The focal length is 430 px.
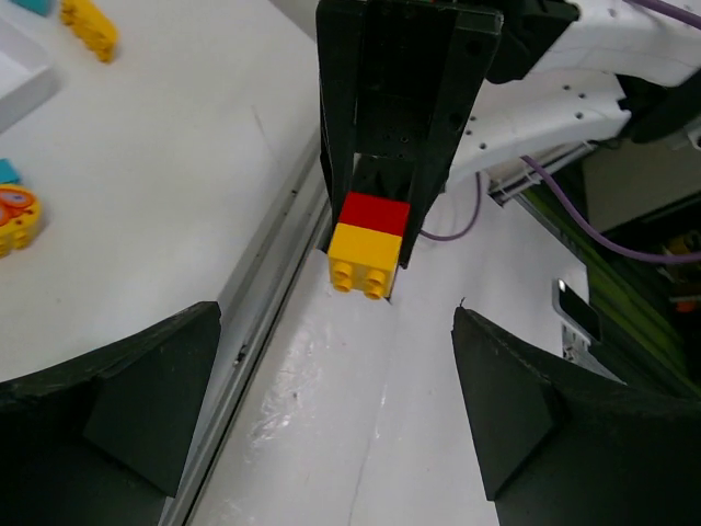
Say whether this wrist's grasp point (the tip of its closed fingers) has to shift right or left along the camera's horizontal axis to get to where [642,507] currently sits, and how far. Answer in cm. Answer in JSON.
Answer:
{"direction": "right", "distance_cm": 4.5}

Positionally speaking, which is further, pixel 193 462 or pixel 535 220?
pixel 535 220

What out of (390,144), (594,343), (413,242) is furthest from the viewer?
(594,343)

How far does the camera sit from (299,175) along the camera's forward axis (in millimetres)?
562

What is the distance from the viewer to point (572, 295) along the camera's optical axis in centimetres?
85.6

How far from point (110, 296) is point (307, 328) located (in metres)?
0.192

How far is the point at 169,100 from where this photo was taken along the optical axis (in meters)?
0.479

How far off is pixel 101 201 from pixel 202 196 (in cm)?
9.7

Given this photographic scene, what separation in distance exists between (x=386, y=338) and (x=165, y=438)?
43.5 centimetres

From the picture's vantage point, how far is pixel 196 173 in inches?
18.27

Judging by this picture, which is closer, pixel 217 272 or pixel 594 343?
pixel 217 272

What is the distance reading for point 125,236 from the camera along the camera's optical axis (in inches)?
15.50

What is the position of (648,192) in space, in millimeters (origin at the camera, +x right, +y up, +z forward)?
(2284, 571, 3256)

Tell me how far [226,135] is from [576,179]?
13.085ft

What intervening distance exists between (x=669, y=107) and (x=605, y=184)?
3.766m

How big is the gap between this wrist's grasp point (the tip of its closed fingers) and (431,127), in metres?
0.115

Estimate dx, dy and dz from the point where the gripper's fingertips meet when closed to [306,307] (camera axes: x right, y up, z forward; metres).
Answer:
(-0.043, -0.028, 0.326)

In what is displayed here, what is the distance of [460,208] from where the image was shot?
2.438 ft

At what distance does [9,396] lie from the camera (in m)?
0.068

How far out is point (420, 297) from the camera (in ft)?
1.961

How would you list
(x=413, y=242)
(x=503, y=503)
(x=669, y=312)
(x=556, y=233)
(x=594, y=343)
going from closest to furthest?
(x=503, y=503)
(x=413, y=242)
(x=594, y=343)
(x=556, y=233)
(x=669, y=312)

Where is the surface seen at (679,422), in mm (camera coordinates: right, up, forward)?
(36, -17, 46)

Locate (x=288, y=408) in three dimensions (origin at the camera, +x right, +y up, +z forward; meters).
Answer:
(-0.060, -0.138, 0.419)

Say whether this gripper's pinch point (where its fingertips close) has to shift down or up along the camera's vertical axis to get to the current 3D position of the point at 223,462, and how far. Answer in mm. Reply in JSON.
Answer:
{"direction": "down", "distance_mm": 151}

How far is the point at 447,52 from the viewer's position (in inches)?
7.48
